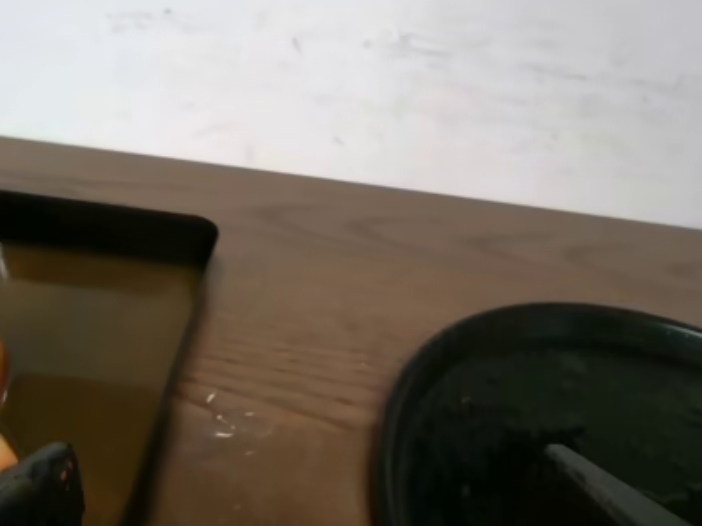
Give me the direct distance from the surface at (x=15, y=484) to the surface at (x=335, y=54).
Around 52.5 centimeters.

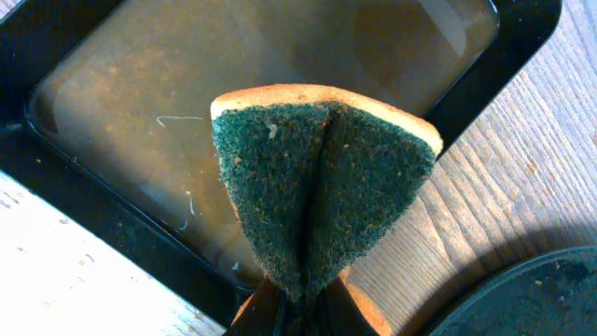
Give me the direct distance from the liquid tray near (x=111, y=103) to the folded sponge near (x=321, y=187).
Around 14.9 centimeters.

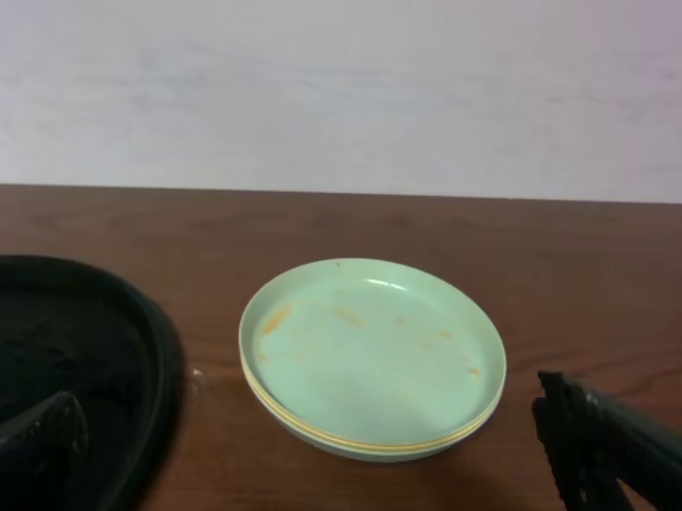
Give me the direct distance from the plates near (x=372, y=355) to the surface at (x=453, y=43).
Around 38.5 centimeters.

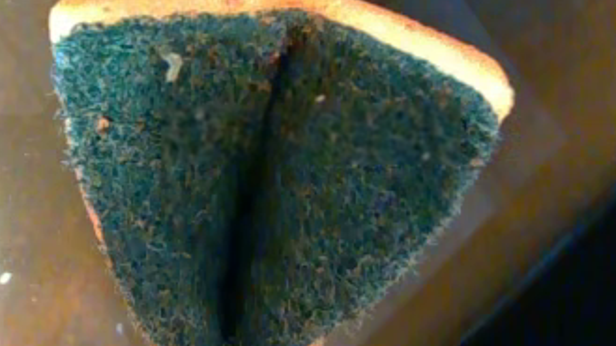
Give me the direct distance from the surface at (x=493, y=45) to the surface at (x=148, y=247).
Around 10.3 centimeters.

